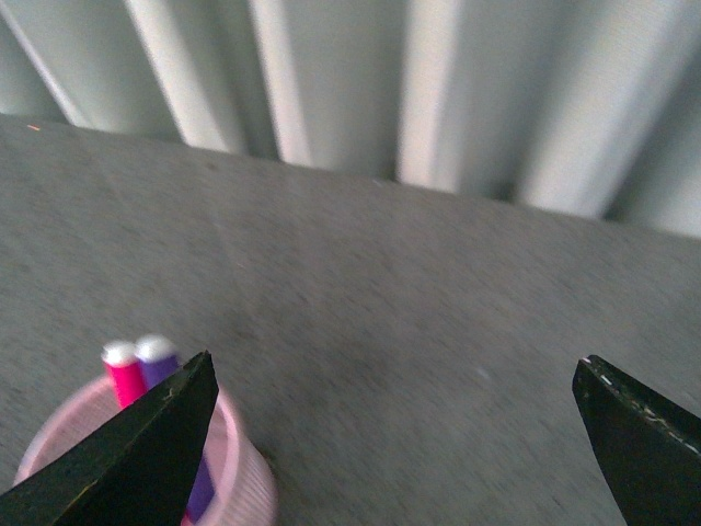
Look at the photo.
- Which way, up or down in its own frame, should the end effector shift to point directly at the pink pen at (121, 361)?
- down
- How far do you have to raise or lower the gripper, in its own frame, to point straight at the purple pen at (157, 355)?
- 55 millimetres down
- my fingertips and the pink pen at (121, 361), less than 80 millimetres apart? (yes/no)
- no
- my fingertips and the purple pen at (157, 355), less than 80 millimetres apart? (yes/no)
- no
